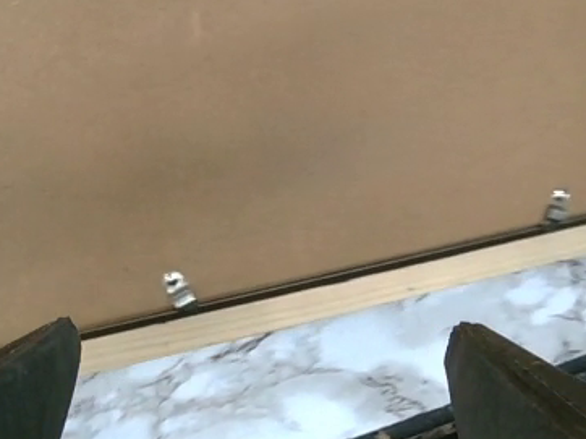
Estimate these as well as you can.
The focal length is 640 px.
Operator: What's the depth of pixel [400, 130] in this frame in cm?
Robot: 26.2 cm
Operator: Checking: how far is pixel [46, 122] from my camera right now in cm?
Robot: 24.0 cm
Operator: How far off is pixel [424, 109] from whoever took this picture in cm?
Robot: 26.3 cm
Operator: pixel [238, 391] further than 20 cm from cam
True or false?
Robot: true
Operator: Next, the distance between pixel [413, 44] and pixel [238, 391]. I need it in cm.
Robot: 16.8 cm
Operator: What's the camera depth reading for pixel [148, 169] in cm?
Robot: 24.5 cm
